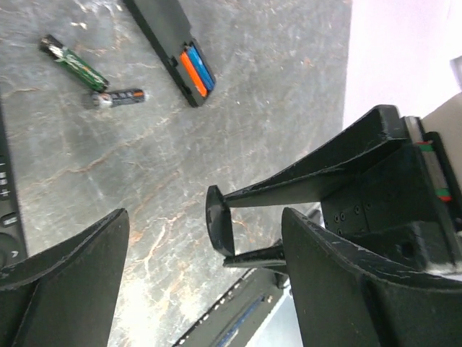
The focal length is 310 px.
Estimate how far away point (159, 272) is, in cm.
27.6
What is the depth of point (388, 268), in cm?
7.8
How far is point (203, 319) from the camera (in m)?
0.348
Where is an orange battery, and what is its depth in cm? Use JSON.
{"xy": [185, 59], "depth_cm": 24.5}
